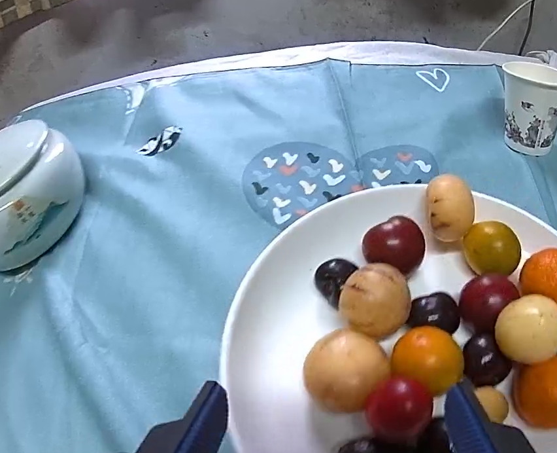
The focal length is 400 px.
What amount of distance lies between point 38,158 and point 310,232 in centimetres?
23.0

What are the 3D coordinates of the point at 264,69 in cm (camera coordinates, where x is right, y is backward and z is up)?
(-2.1, -46.7, 19.3)

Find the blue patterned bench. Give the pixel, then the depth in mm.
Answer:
[106,273], 283 mm

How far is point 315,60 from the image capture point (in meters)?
0.465

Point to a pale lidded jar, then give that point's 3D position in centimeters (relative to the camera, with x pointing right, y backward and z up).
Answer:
[18,195], at (-20.2, -26.5, 3.1)

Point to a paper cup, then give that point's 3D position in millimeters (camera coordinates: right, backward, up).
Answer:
(535, 110), at (231, -308, 117)

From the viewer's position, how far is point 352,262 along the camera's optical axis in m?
0.243

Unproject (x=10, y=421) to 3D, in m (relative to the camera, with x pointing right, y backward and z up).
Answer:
(-0.190, -0.206, -0.121)

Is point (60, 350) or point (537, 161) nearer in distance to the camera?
point (60, 350)

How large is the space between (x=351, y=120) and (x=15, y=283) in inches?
13.46

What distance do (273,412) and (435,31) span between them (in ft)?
3.387

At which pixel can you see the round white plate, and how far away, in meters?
(270,326), 0.225 meters

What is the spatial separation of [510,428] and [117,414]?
0.208 meters

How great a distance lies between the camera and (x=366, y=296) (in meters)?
0.202

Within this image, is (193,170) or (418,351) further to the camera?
(193,170)

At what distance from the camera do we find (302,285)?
0.803 feet

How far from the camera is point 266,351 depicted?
0.216 metres

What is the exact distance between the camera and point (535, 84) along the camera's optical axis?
0.291m

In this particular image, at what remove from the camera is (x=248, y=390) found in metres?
0.194

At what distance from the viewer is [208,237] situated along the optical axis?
29.7 cm

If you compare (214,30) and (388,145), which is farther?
(214,30)
